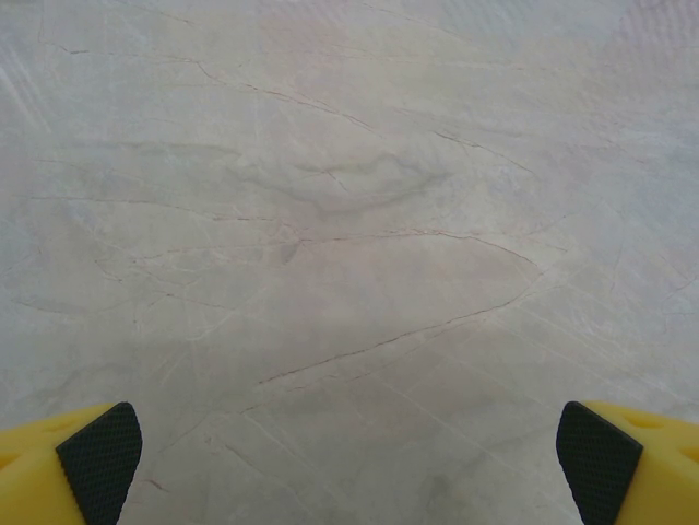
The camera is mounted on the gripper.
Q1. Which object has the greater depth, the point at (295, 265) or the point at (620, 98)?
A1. The point at (620, 98)

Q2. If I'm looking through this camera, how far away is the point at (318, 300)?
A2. Roughly 0.16 m

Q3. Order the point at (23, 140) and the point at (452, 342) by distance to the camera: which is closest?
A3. The point at (452, 342)

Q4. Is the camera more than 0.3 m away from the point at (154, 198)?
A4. No

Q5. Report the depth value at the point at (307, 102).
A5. Roughly 0.22 m

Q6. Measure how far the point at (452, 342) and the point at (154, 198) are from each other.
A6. Roughly 0.13 m

